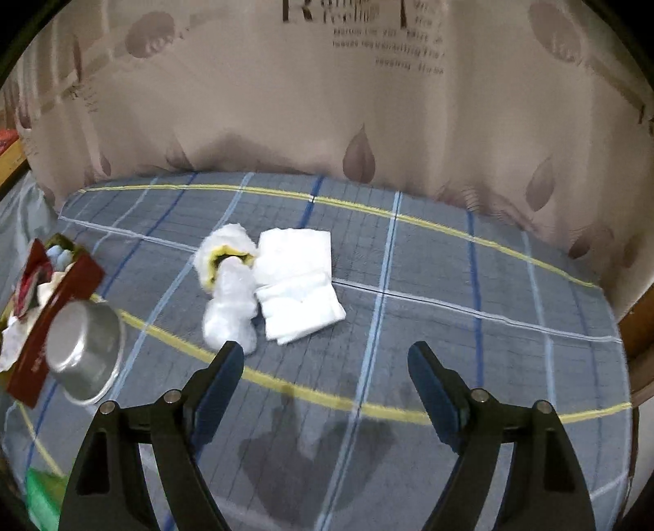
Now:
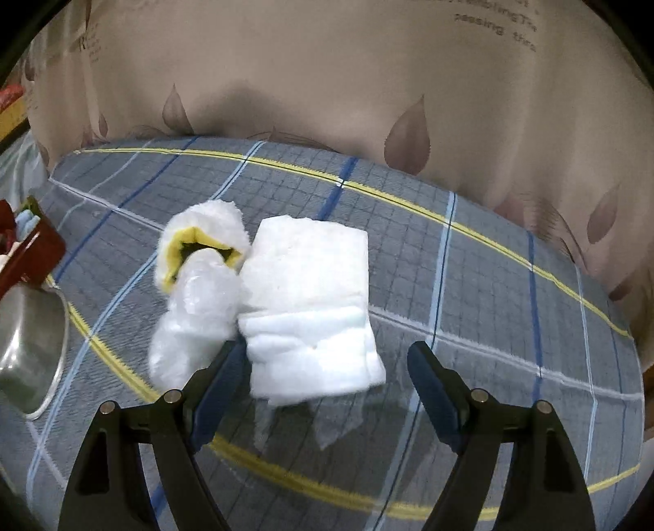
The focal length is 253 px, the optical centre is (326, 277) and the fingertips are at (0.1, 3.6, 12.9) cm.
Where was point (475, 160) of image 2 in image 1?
[412, 165]
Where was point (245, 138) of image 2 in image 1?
[236, 170]
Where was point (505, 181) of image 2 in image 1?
[439, 176]
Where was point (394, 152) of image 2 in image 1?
[350, 168]
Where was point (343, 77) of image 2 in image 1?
[304, 117]
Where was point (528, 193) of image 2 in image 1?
[465, 182]
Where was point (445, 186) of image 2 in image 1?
[393, 188]
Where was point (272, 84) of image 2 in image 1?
[252, 127]
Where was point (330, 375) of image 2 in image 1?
[311, 317]
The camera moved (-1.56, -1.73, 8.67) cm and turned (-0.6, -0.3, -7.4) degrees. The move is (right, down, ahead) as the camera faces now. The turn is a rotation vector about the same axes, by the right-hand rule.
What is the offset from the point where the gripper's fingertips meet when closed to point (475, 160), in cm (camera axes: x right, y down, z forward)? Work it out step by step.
Same point in image 1: (412, 165)
Lens distortion: too large to triangulate
Depth by eye ≈ 19.1 cm
Right of the camera ≈ 14.2 cm
Down from the camera ≈ -11.1 cm
Offset = (right, down, depth) - fingertips = (14.2, -11.1, 19.1) - (0.1, 3.6, 12.9) = (14.1, -14.7, 6.2) cm
Between the fingers? no
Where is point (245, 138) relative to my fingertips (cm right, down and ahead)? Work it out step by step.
Same point in image 1: (236, 170)
Lens distortion: too large to triangulate
Depth by eye ≈ 25.4 cm
Right of the camera ≈ -9.5 cm
Down from the camera ≈ -16.3 cm
Offset = (right, down, depth) - fingertips = (-9.5, -16.3, 25.4) - (0.1, 3.6, 12.9) = (-9.6, -19.9, 12.5) cm
Between the fingers? no
